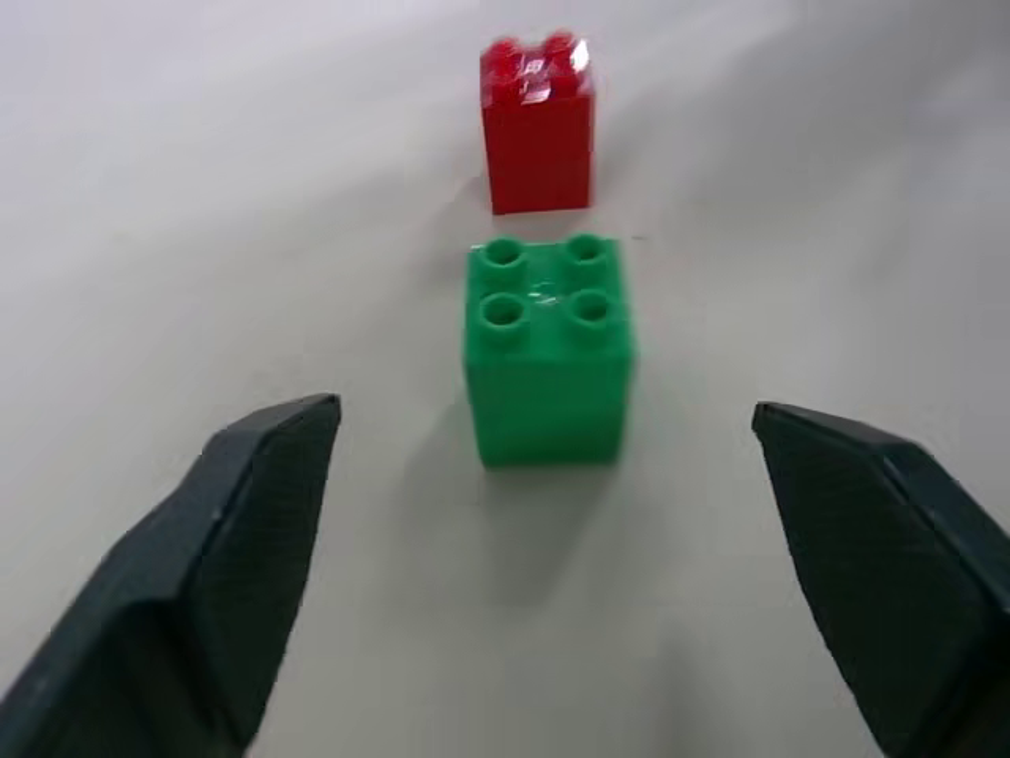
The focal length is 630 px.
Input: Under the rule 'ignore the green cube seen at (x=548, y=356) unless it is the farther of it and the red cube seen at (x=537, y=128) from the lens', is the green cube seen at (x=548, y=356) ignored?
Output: yes
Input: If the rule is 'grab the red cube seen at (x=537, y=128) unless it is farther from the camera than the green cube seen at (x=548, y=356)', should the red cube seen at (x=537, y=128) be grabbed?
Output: no
